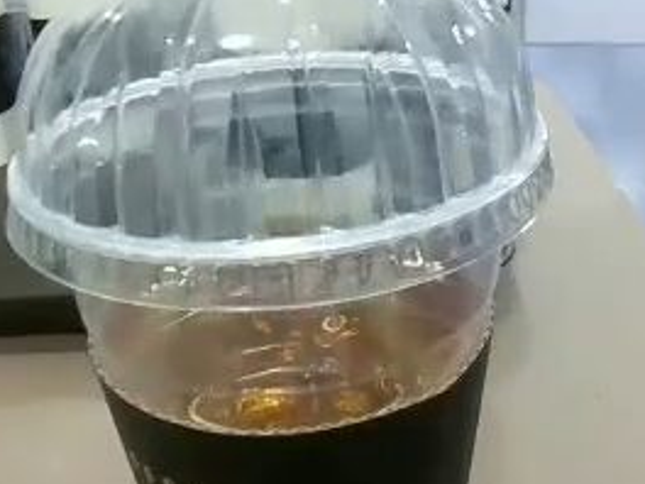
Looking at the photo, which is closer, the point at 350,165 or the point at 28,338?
the point at 350,165

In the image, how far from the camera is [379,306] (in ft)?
0.410

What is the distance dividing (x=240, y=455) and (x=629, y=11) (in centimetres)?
441.6

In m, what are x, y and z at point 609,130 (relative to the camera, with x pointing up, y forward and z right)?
(0.393, 2.962, 0.997)

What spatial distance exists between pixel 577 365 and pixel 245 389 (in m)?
0.226

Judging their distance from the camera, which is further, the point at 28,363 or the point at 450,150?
the point at 28,363

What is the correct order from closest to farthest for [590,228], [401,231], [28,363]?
[401,231] → [28,363] → [590,228]

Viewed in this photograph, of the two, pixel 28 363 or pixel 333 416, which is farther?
pixel 28 363

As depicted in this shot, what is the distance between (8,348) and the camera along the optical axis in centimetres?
36.3

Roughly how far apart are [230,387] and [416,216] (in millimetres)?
39

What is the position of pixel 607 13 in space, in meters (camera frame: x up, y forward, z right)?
(1.129, 4.108, 1.394)

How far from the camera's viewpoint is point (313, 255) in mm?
114

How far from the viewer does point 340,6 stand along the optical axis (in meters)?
0.124

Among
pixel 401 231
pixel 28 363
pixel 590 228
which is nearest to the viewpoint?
pixel 401 231

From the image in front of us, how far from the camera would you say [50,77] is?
0.424ft

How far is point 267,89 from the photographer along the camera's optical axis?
11.8 centimetres

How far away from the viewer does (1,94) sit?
20.57 inches

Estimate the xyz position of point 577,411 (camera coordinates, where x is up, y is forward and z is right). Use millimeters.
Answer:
(-60, 303, 91)

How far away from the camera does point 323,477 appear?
5.50 inches

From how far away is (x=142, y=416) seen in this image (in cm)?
14.3

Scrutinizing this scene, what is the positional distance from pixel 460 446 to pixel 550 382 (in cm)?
17.4

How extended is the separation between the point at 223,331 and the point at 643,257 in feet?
1.048
